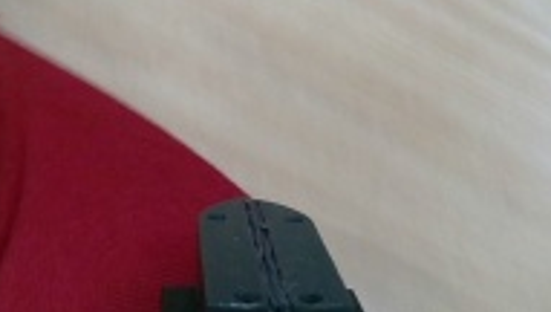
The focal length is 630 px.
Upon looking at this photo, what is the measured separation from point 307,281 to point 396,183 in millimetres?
78

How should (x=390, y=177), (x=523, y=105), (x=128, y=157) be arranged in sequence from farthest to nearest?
(x=523, y=105) > (x=390, y=177) > (x=128, y=157)

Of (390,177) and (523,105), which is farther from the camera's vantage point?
(523,105)

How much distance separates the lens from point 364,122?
167 mm

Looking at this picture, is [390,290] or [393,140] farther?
[393,140]

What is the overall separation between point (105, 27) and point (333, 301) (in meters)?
0.113

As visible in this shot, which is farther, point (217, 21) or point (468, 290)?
point (217, 21)

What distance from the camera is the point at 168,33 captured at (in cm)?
16.9

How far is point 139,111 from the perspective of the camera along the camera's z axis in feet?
0.500

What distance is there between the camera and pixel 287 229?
0.101 metres

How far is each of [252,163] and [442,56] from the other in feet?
0.221

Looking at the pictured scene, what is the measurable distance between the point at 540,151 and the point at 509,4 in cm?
5.2

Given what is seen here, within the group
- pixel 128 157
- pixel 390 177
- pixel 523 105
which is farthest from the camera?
pixel 523 105

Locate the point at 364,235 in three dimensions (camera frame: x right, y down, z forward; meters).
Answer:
(0.020, 0.019, 0.149)

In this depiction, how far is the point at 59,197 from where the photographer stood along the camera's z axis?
12.2 cm

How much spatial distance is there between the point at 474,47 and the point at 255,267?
125 mm

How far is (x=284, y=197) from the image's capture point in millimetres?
150

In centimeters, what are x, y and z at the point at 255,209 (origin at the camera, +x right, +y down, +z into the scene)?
(-0.4, 1.0, 11.3)

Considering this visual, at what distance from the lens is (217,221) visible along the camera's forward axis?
106 millimetres

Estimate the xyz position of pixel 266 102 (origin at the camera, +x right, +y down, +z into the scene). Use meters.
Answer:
(-0.003, -0.013, 0.164)

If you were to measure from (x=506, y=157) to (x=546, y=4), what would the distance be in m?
0.062

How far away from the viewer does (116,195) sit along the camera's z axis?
126 mm

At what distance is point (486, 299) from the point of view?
0.147 metres
